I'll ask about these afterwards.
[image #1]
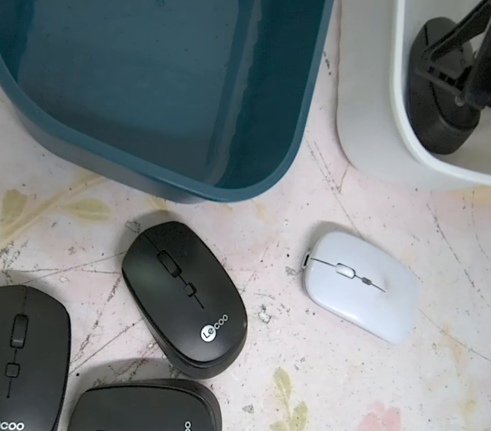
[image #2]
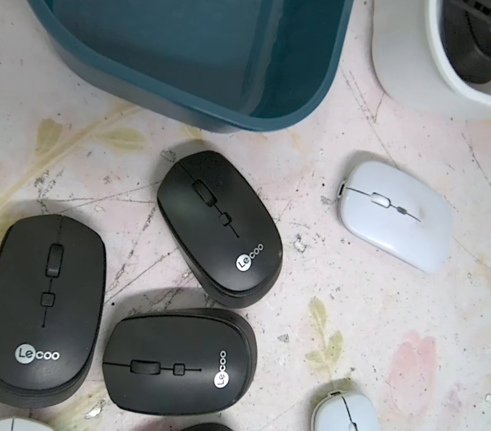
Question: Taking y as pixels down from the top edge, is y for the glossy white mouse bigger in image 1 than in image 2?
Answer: yes

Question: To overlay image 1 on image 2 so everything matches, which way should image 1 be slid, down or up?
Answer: up

